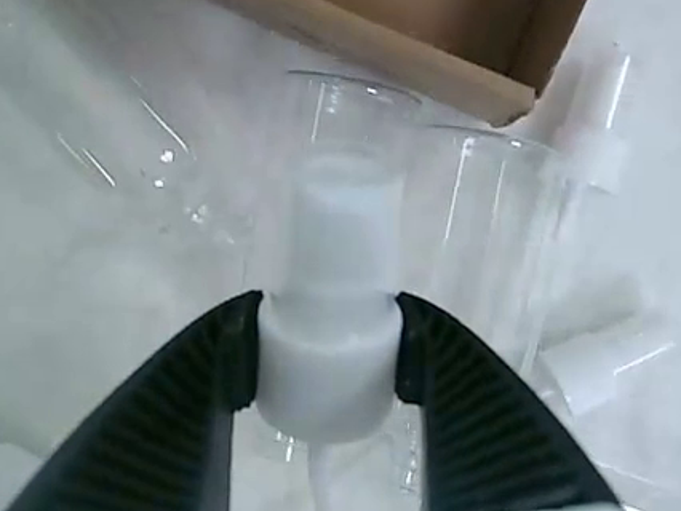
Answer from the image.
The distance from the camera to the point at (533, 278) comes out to 23.2 centimetres.
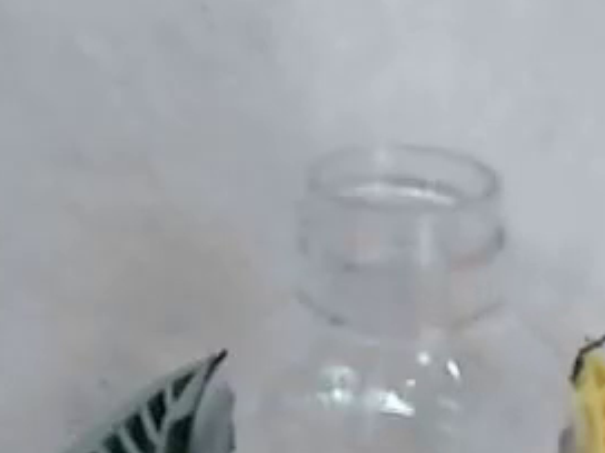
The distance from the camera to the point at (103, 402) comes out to 15.0 centimetres.
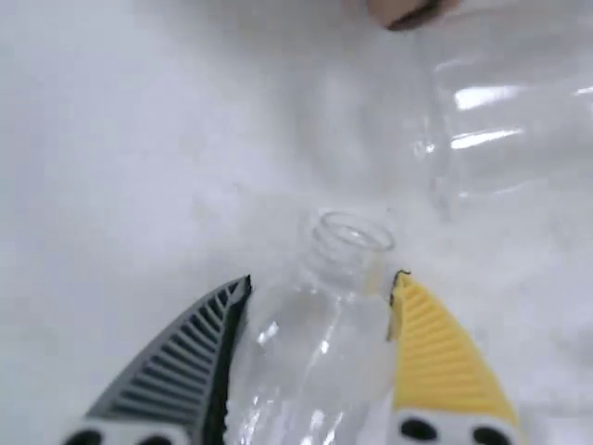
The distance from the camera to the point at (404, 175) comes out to 12.5 centimetres.
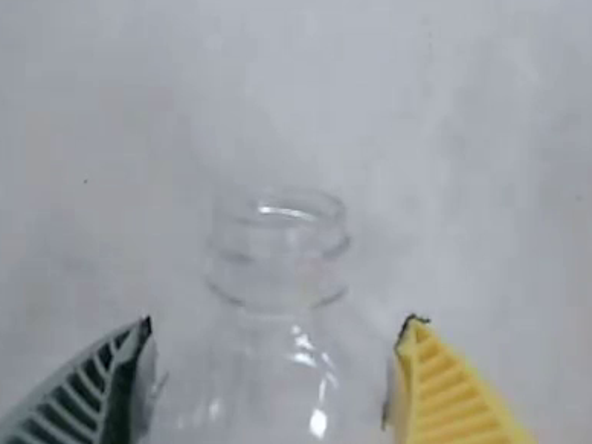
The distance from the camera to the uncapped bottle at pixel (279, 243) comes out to 14.6 centimetres.
